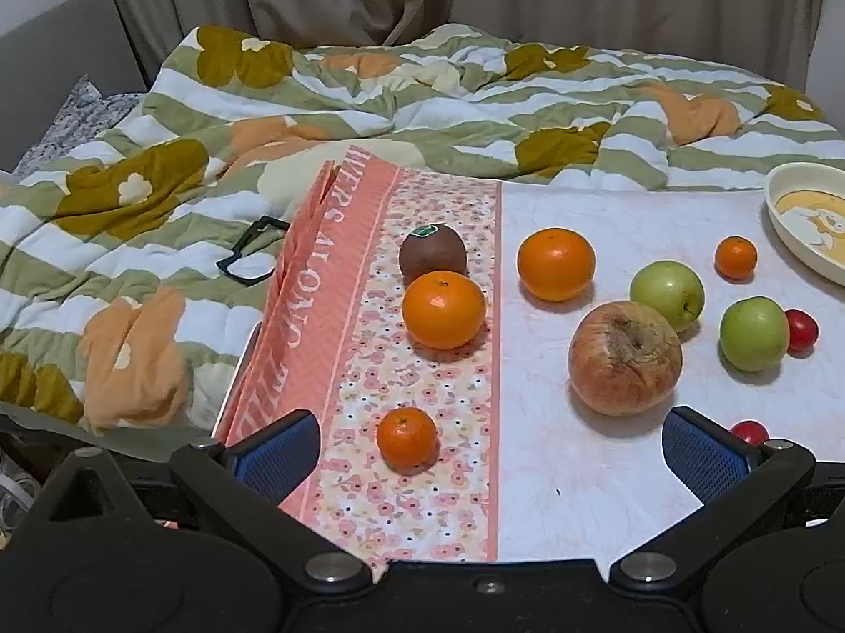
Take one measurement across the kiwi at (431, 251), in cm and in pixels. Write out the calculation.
Actual size: about 5.2 cm
Endpoints: (399, 256), (465, 247)
Size in the image = sqrt((465 - 399)^2 + (256 - 247)^2) = 67 px
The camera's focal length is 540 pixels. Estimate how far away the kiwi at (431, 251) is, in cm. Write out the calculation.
Depth = focal length * actual size / size in the image = 540 * 5.2 / 67 = 41.9 cm
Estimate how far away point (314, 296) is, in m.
0.421
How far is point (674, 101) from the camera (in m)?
1.018
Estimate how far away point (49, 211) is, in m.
0.687
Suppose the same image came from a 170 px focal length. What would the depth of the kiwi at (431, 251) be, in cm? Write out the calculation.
Depth = focal length * actual size / size in the image = 170 * 5.2 / 67 = 13.2 cm
